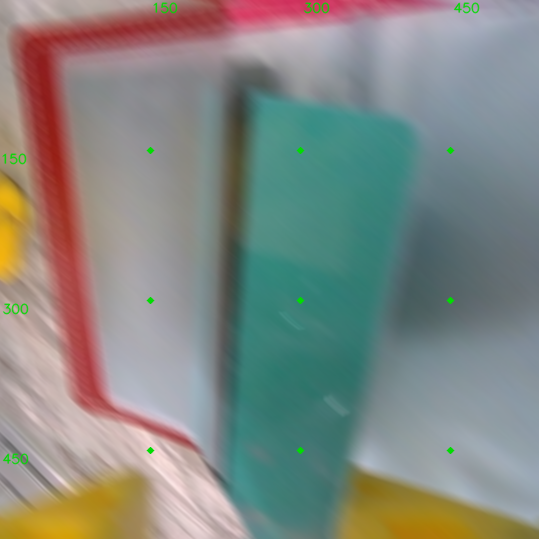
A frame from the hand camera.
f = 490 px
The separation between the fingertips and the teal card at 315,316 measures 0.04 meters.
